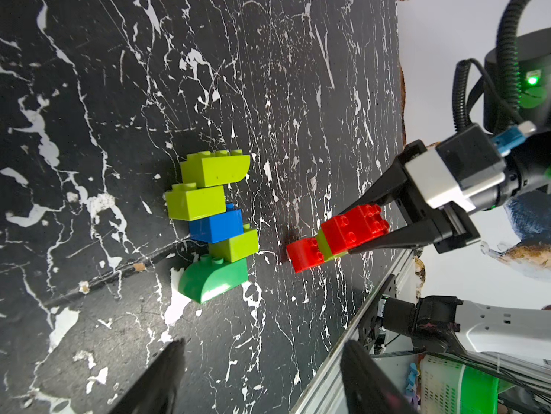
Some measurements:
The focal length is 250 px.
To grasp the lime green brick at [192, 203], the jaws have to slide left.
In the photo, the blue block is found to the left of the gripper.
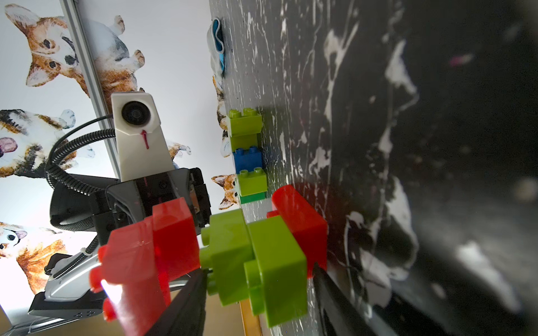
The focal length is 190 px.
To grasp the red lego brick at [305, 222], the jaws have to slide right.
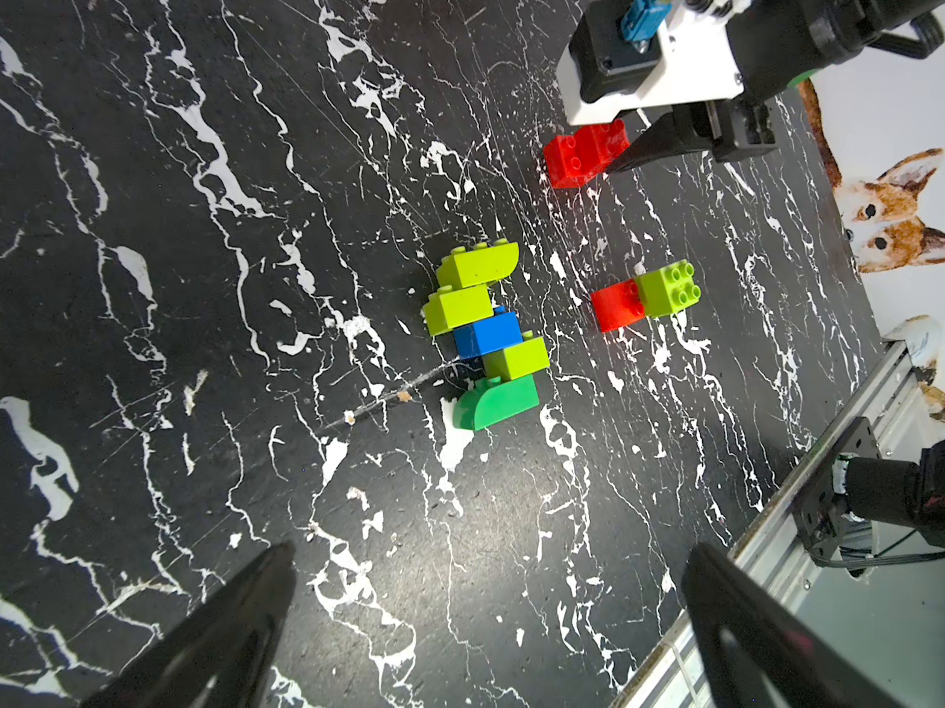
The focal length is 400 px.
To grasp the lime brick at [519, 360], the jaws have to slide right.
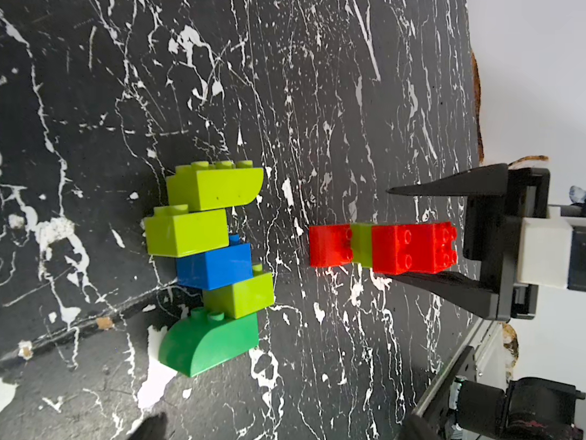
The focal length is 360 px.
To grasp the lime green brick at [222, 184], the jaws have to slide left.
